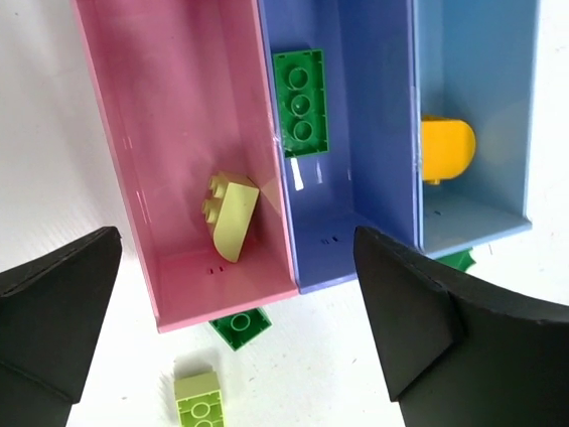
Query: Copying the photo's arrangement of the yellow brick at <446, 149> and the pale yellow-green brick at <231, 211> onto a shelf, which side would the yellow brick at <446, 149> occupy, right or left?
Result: right
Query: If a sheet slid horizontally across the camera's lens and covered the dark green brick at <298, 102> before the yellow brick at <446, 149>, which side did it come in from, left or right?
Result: left
